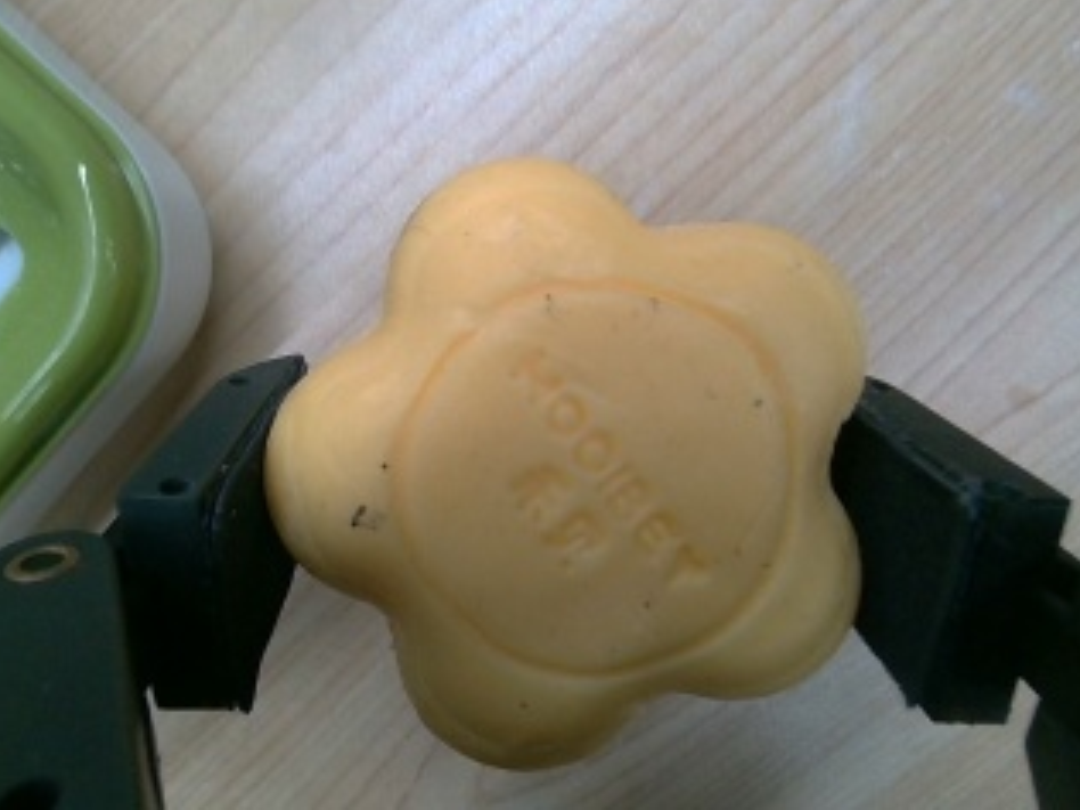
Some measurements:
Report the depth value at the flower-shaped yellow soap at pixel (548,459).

68 mm

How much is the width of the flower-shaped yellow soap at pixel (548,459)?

57 mm

